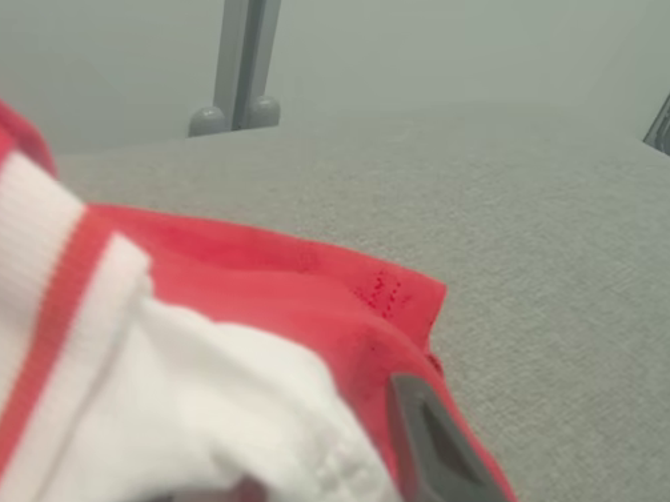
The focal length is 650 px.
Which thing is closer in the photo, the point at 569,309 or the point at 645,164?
the point at 569,309

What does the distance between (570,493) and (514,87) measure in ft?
2.939

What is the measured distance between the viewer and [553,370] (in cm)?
21.5

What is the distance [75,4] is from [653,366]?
0.495 m

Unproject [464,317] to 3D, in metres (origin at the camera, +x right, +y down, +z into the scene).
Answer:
(0.044, 0.023, 0.228)

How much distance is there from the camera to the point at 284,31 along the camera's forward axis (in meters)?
0.681

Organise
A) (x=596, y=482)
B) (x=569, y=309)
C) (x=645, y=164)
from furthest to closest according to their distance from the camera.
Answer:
(x=645, y=164) → (x=569, y=309) → (x=596, y=482)

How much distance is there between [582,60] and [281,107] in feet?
1.838

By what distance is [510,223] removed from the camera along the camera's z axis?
0.986 ft

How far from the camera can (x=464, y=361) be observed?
20.6 cm

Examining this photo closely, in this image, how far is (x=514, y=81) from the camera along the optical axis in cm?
98.8

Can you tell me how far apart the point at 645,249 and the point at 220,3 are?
45.1cm

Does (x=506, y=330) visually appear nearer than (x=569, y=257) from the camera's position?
Yes

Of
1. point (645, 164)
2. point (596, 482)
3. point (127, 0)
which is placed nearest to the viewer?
point (596, 482)

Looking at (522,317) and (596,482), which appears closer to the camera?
(596,482)

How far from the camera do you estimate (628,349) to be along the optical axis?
0.238m

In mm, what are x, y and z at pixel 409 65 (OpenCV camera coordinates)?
(88, -217, 828)

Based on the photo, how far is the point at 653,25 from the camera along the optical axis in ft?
3.737

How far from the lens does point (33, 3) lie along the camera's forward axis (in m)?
0.511

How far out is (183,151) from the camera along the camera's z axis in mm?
301

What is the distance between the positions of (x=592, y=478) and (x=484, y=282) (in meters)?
0.090

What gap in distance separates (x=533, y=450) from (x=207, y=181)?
0.168 metres

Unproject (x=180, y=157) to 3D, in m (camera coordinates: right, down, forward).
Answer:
(-0.068, -0.041, 0.295)
